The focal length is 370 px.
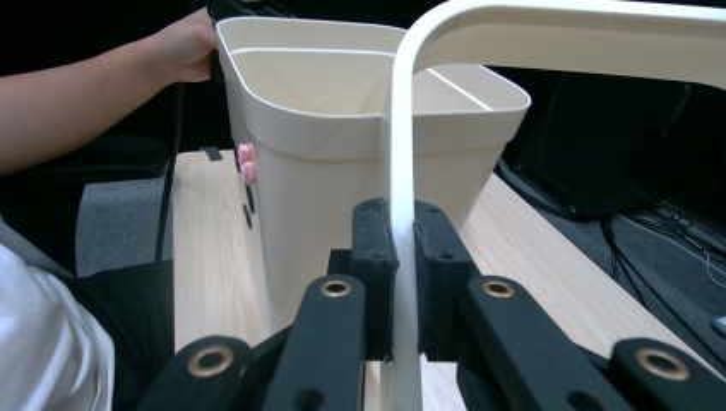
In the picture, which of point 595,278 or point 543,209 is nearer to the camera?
point 595,278

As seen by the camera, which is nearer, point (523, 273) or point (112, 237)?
point (523, 273)

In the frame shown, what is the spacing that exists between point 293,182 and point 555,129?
5.845 feet

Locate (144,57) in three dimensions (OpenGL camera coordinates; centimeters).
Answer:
(-24.6, 16.7, -41.7)

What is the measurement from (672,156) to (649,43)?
1986 millimetres

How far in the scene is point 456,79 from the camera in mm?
281

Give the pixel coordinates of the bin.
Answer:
(360,144)

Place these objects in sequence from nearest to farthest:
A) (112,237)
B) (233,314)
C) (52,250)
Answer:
(233,314) < (52,250) < (112,237)

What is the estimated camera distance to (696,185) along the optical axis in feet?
6.300

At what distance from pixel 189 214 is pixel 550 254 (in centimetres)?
55.3

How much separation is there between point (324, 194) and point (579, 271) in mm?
524

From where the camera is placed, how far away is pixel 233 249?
490mm

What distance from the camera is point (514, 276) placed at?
53.2 cm

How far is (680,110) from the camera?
140.4 cm

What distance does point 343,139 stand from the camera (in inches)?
6.70

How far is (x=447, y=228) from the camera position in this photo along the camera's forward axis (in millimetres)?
89

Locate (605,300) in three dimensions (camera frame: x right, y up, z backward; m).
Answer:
(0.346, -0.136, -0.526)

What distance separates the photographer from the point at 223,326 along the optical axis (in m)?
0.400
